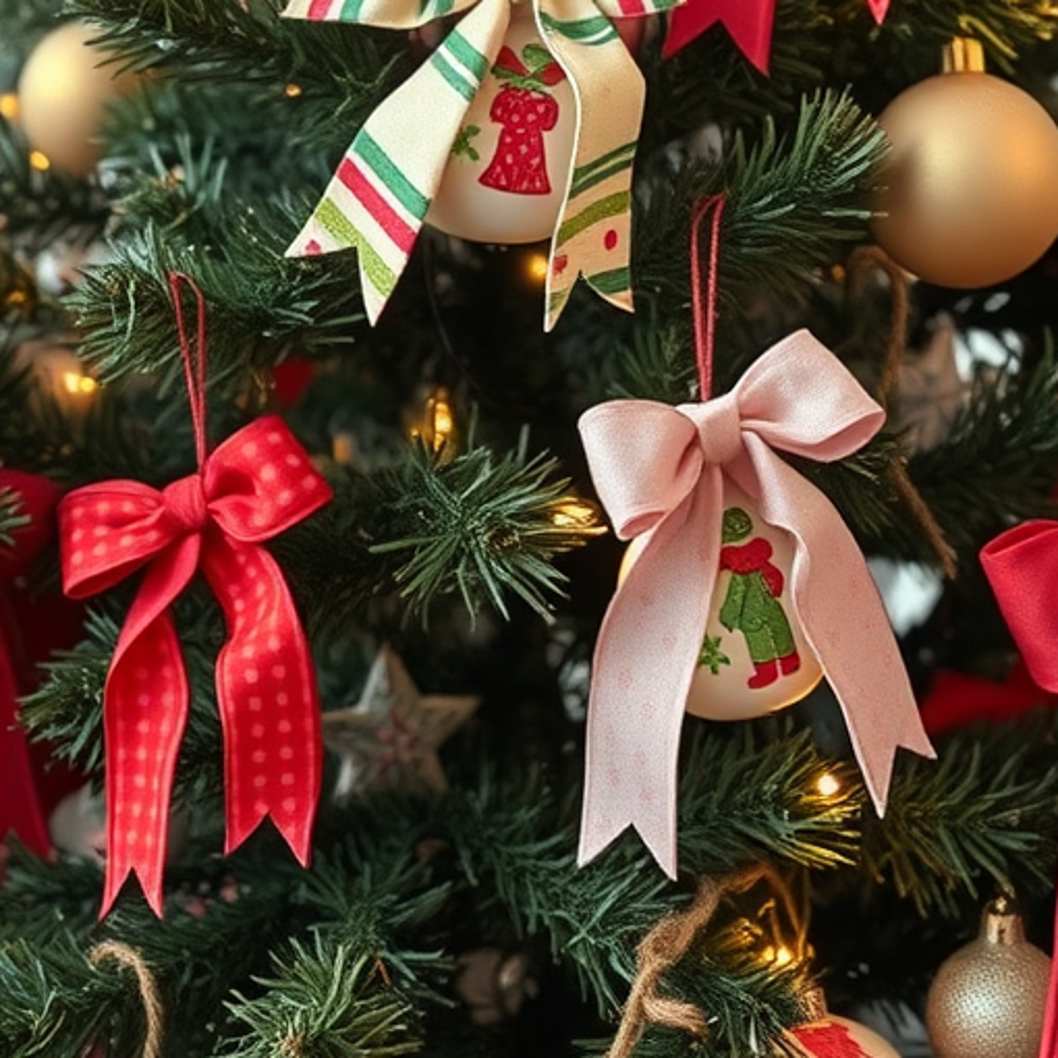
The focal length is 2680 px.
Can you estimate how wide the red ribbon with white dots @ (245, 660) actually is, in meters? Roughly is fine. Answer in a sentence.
The true width of the red ribbon with white dots @ (245, 660) is 0.08 m.
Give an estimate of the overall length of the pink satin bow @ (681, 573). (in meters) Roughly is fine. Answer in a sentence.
Measured along its longest side, the pink satin bow @ (681, 573) is about 0.17 m.
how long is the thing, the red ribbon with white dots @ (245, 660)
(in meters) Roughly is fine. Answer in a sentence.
The estimated length of the red ribbon with white dots @ (245, 660) is 0.20 m.
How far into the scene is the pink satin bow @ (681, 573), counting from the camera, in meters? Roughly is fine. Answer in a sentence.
The pink satin bow @ (681, 573) appears at a camera distance of 0.83 m.
